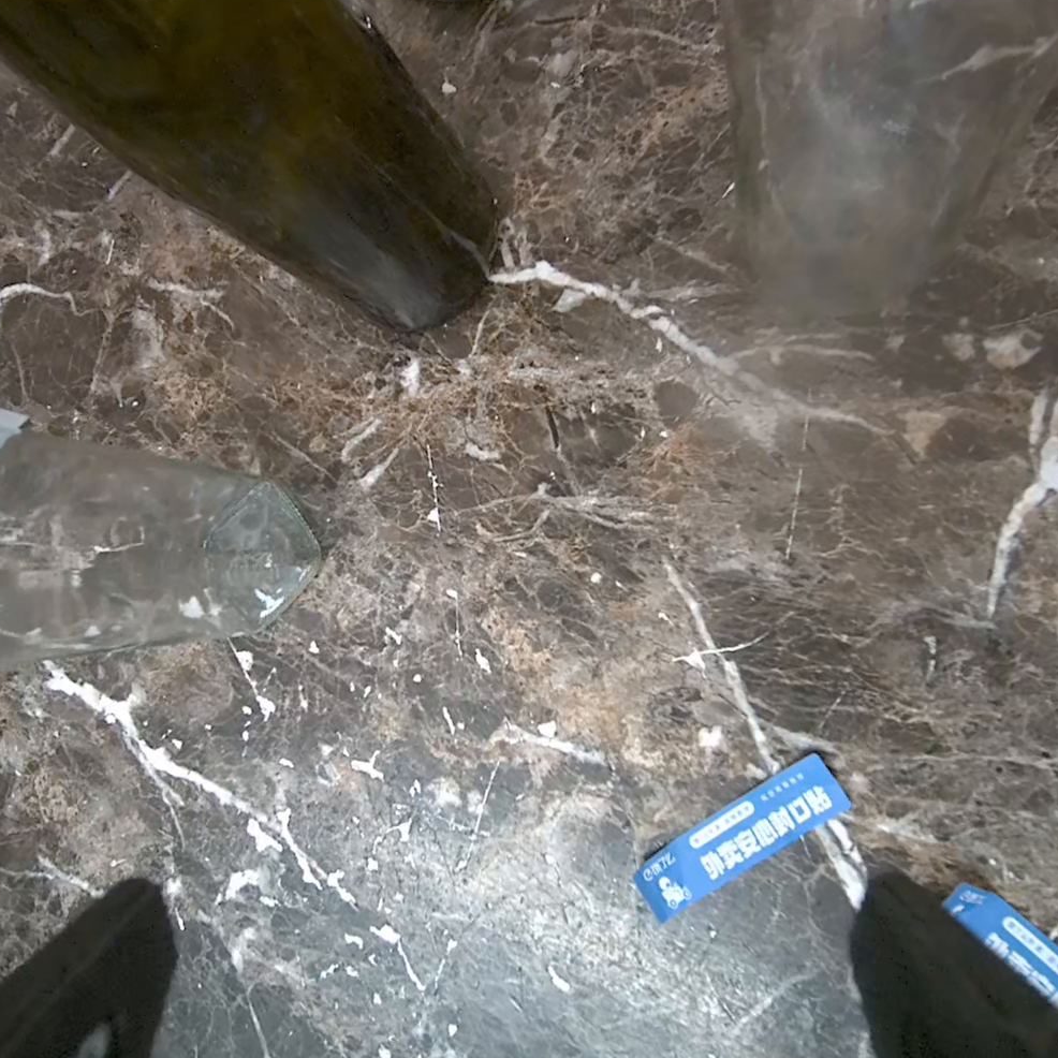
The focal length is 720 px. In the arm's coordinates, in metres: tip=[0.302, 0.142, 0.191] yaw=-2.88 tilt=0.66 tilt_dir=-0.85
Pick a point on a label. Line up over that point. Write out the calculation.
Label: at (797, 801)
Going straight down, the gripper lands at: (675, 713)
Offset right in the picture ≈ 0.042 m
Offset up in the picture ≈ -0.026 m
Picture right, in the arm's axes = (cos(yaw), sin(yaw)) = (cos(-2.88), sin(-2.88)) = (-0.966, -0.259)
Picture up, in the arm's axes = (-sin(yaw), cos(yaw)) = (0.259, -0.966)
Move = offset right * picture right + offset up * picture up = 0.042 * (-0.966, -0.259) + (-0.026) * (0.259, -0.966) = (-0.047, 0.014) m
New position = tip + move = (0.302, 0.142) + (-0.047, 0.014) = (0.255, 0.156) m
Length of the move = sqrt((-0.047)^2 + 0.014^2) = 0.049 m
Lined up already (within 0.02 m)? 0.049 >= 0.02, so no
